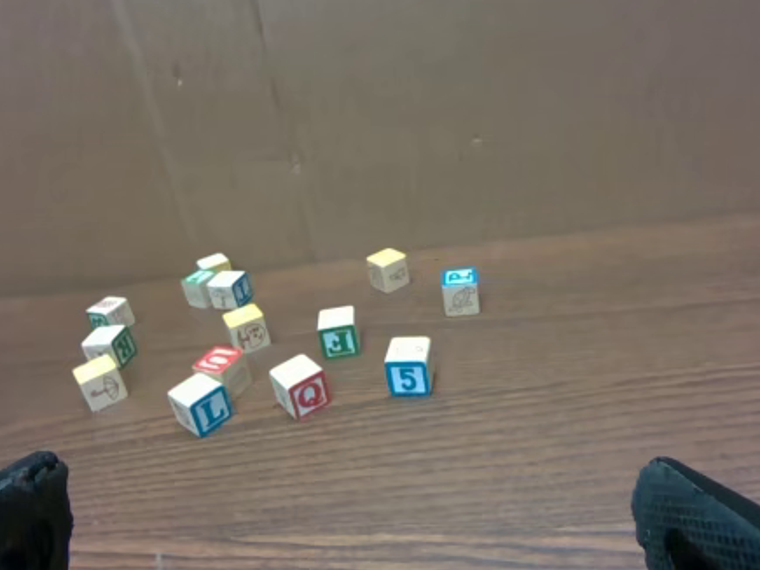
Would a left-to-right scan of this photo reach the yellow-faced cube near (x=243, y=320) before the blue-marked cube near (x=411, y=348)?
A: no
B: yes

B: yes

Which direction, right or left, in the image should the yellow-faced cube near (x=243, y=320) be carried to place it onto the blue-marked cube near (x=411, y=348)?
A: right
B: left

A: right

